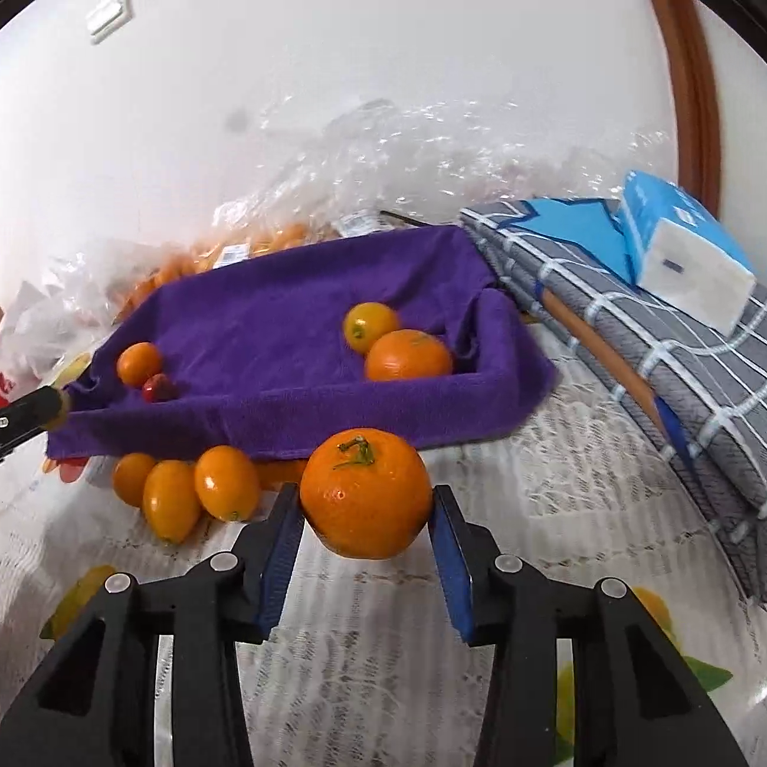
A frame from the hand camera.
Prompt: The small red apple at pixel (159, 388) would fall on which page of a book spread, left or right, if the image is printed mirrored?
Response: Right.

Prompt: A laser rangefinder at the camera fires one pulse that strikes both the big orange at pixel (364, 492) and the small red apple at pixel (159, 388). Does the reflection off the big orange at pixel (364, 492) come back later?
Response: No.

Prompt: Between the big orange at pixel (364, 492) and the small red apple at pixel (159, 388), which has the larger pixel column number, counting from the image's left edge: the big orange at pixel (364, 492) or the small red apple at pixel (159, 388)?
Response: The big orange.

